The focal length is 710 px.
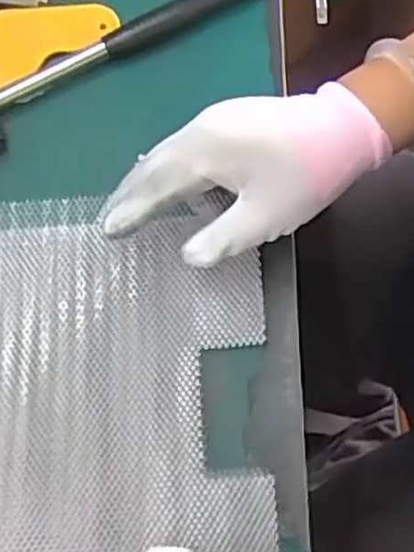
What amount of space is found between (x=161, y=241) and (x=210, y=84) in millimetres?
176

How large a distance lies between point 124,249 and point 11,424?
0.387ft

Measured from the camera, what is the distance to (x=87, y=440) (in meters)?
0.421

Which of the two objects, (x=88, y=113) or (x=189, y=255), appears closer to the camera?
(x=189, y=255)

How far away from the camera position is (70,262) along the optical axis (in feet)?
1.429

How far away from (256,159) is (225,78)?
184 millimetres

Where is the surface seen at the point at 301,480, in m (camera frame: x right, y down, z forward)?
(0.058, 0.123, 0.428)

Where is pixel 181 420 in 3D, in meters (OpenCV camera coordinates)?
(-0.014, 0.086, 0.430)

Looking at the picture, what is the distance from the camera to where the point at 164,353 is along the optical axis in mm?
438

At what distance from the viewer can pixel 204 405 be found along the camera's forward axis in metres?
0.435

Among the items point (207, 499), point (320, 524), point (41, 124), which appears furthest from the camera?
point (320, 524)

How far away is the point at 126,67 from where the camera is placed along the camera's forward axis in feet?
1.657

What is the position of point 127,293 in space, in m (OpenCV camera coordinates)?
(-0.047, 0.010, 0.437)

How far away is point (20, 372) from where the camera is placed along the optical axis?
42.7 cm

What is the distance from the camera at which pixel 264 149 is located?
1.270ft

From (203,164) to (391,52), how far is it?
13.2 centimetres

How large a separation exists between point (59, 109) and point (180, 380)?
0.217 metres

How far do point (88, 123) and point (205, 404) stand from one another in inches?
9.27

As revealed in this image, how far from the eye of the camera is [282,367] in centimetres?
43.5

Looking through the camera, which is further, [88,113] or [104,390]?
[88,113]

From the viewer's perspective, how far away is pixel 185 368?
1.435ft

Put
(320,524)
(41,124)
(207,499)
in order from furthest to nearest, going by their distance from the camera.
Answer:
(320,524)
(41,124)
(207,499)

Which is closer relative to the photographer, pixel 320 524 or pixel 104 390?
pixel 104 390
